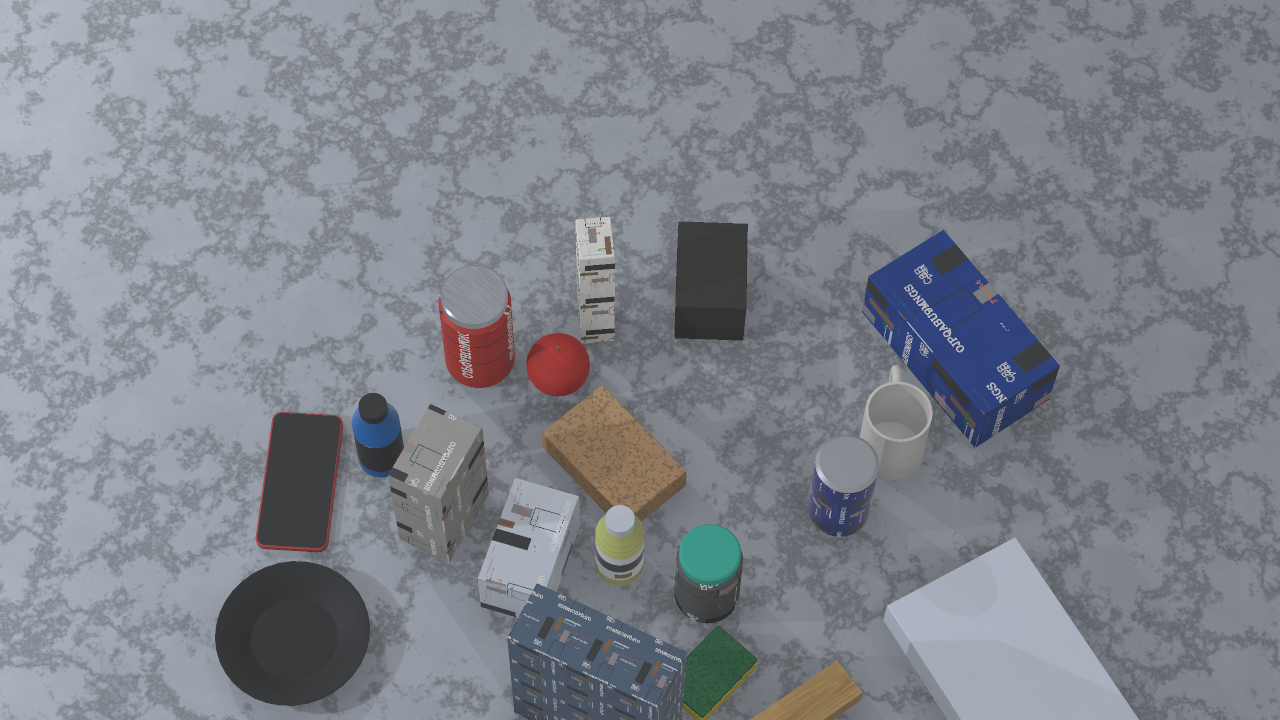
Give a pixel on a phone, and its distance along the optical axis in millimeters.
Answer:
(299, 482), 2849 millimeters

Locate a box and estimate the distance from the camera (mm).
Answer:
(595,279), 2809 mm

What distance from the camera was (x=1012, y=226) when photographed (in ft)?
9.878

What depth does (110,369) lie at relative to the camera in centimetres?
291.7

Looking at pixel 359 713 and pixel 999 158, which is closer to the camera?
pixel 359 713

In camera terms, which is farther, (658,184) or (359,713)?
(658,184)

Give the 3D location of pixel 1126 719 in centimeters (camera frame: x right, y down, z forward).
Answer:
(49.2, 36.4, 270.0)

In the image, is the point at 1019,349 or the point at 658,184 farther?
the point at 658,184

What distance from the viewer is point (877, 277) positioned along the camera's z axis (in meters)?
2.883

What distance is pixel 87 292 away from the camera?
2.961 m

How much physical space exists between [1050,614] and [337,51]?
1057mm

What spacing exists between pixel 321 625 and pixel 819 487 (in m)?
0.537

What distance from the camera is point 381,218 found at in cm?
300.7

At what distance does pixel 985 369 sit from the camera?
283.4 cm

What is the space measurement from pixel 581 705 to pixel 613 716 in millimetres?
37

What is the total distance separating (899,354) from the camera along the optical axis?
292.8cm

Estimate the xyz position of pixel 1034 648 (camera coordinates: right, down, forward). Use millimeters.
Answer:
(404, 296, 2733)

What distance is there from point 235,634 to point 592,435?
42.8cm

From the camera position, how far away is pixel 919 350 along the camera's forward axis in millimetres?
2871
